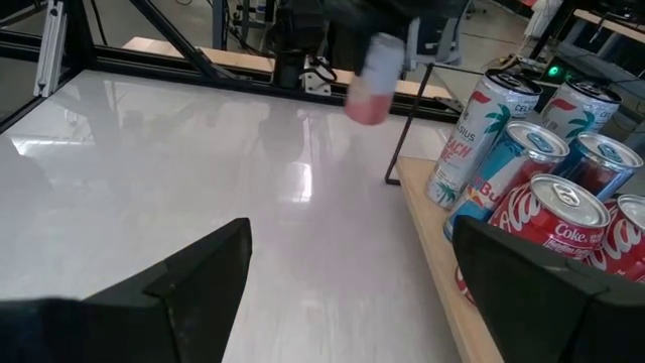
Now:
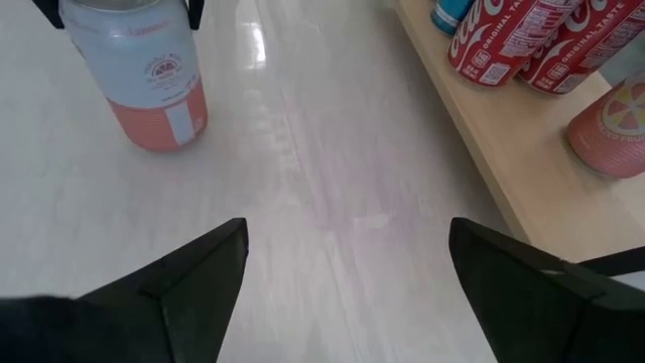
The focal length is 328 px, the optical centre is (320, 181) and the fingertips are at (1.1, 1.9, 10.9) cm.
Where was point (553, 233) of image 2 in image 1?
out of view
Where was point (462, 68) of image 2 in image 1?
[466, 292]
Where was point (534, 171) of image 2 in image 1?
out of view
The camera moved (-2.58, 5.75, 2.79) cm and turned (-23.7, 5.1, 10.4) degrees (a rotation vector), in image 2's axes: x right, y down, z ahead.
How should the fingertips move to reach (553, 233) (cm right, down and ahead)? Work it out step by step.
Match in image 1: out of view, so can't triangulate
Depth: about 22.7 cm
Right of the camera: about 16.3 cm
Down from the camera: about 3.7 cm
From the fingertips = (right, down, depth) - fingertips = (16.3, 3.7, 22.7) - (1.1, 1.9, 10.9) = (15.2, 1.8, 11.8) cm
If I closed now, would that point be between the fingertips? no
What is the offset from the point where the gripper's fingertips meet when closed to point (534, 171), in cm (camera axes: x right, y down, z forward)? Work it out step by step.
Match in image 1: out of view, so can't triangulate
Depth: about 25.3 cm
Right of the camera: about 16.7 cm
Down from the camera: about -0.7 cm
From the fingertips = (right, down, depth) - fingertips = (16.7, -0.7, 25.3) - (1.1, 1.9, 10.9) = (15.6, -2.6, 14.4) cm
If I closed now, would that point be between the fingertips? no
